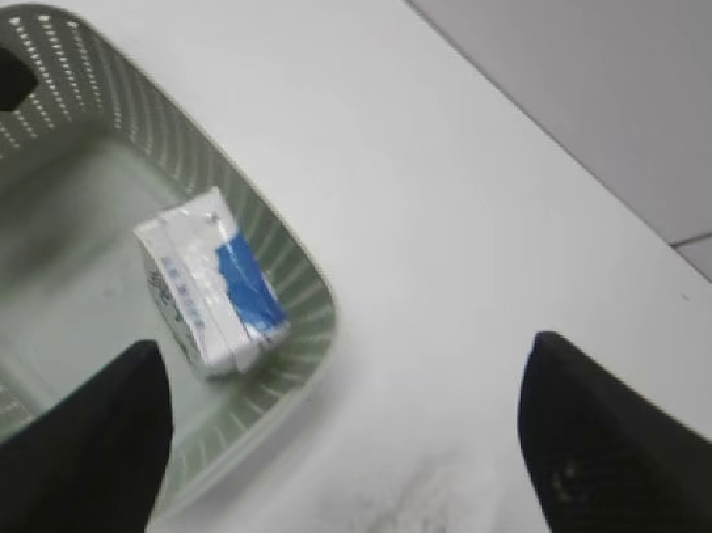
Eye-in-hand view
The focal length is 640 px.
> How far away does the tissue @ (426, 523) sit from the point where this was shot?
36.7 cm.
> Could you tell me how far apart the spot at pixel (379, 147) and the tissue @ (426, 523) really are?
22.7 cm.
> camera to the spot at pixel (379, 147) distance pls
41.0 cm.
